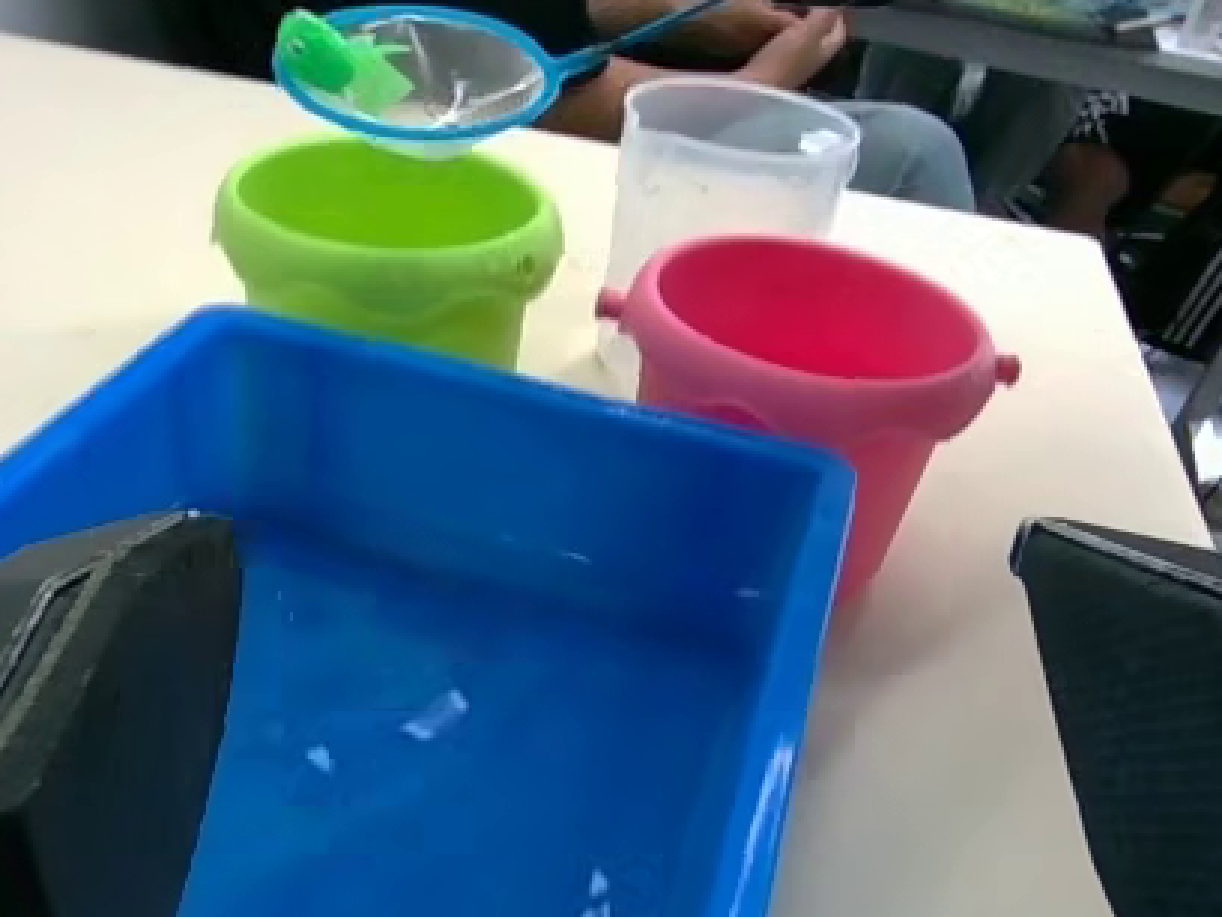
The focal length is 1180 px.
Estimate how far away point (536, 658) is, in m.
0.32
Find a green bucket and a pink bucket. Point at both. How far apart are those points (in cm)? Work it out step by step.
Green bucket: pixel (312, 204), depth ≈ 38.0 cm
Pink bucket: pixel (796, 339), depth ≈ 39.1 cm
Difference in the image plane ≈ 16.4 cm
Depth difference = 39.1 - 38.0 = 1.1 cm
Straight-line distance = √(difference in the image plane² + depth difference²) = √(16.4² + 1.1²) = 16.4 cm
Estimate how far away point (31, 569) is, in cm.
7.4
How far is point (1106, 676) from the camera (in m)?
0.09
